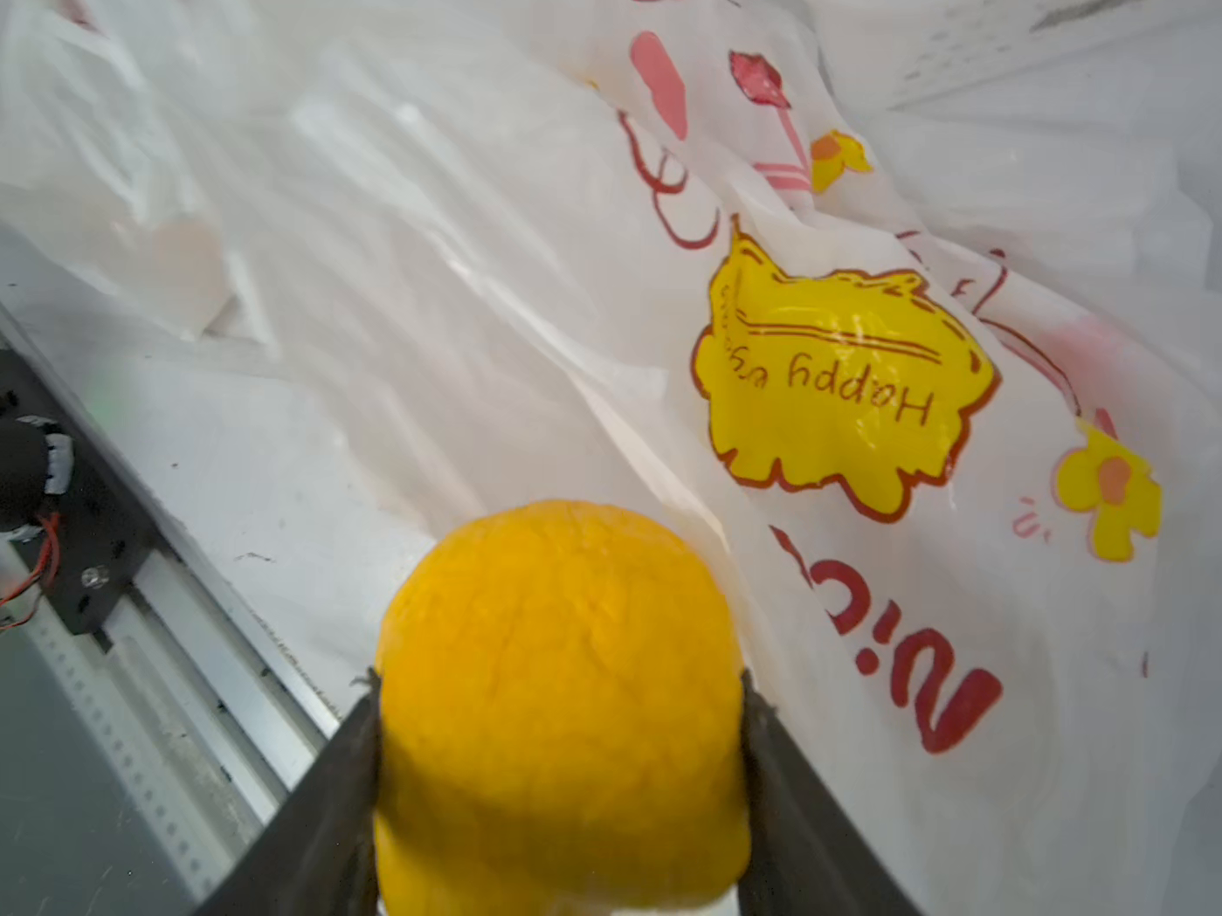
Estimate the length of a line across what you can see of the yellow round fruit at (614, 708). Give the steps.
True span ≈ 5.1 cm
Opposite edges: (381, 708), (741, 708)
Apparent span = 741 - 381 = 360 px
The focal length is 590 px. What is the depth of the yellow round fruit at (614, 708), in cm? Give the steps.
Distance from the camera = focal length × true span / apparent span = 590 × 5.1 / 360 = 8.4 cm
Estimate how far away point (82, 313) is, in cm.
39.8
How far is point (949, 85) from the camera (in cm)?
25.7
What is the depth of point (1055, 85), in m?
0.247
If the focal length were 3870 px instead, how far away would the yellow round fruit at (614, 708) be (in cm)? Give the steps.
Distance from the camera = focal length × true span / apparent span = 3870 × 5.1 / 360 = 54.8 cm
